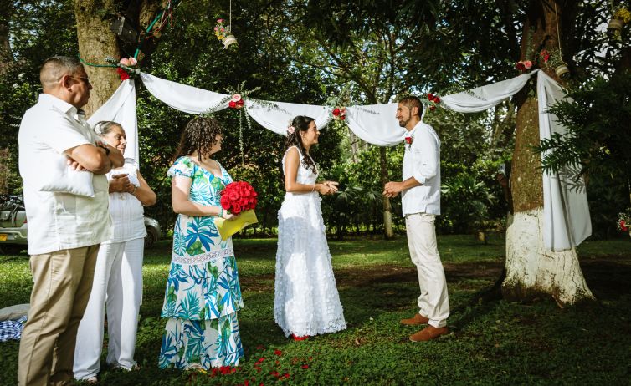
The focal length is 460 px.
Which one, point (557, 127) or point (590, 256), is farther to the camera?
point (590, 256)

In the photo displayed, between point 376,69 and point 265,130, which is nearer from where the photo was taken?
point 265,130

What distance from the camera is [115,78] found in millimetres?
4922

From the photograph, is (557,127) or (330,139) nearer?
(557,127)

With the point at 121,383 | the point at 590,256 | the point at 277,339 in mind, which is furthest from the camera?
the point at 590,256

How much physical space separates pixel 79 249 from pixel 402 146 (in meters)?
17.3

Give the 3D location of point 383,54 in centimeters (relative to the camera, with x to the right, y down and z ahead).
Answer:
(223, -454, 1511)

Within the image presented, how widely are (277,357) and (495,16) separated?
5.46 m

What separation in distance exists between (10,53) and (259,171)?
911cm

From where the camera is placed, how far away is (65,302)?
2578 mm

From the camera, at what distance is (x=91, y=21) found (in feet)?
15.9

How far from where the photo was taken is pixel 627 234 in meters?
14.6

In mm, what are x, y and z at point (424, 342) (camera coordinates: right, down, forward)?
(1008, 1387, 4258)

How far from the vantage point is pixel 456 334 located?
14.9 ft

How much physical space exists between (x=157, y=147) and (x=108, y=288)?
28.6 feet

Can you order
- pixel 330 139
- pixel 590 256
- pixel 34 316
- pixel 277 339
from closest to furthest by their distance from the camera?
pixel 34 316 < pixel 277 339 < pixel 590 256 < pixel 330 139

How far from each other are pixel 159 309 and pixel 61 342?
324 centimetres

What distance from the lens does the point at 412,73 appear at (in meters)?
7.66

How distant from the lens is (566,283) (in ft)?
17.2

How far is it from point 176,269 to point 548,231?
3.98 metres

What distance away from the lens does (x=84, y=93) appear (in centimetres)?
273

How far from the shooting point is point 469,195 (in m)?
16.7

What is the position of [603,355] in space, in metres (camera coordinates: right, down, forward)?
(2.42, 1.37, 3.87)
